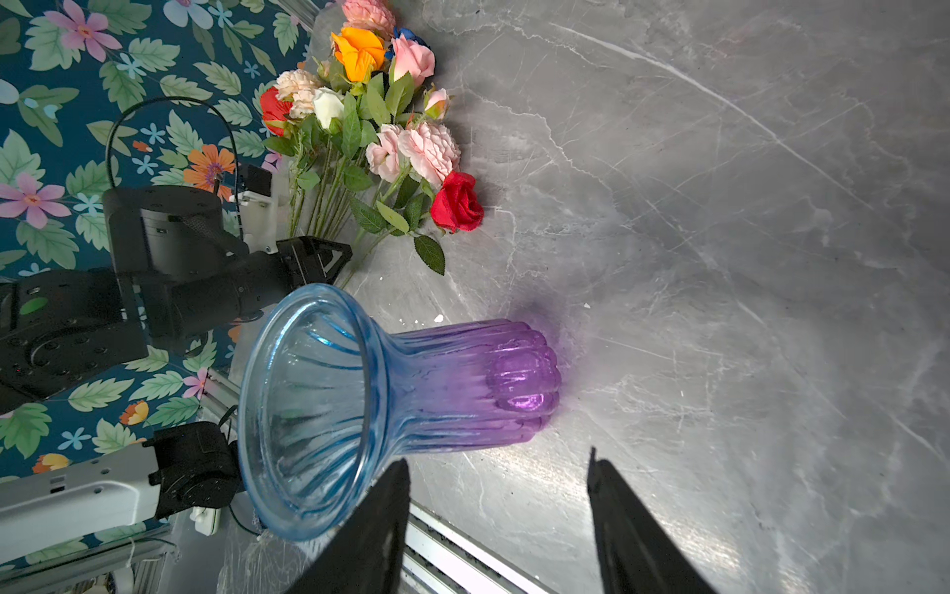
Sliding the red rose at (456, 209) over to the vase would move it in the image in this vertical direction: down.
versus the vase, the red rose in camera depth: farther
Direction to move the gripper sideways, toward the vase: left.
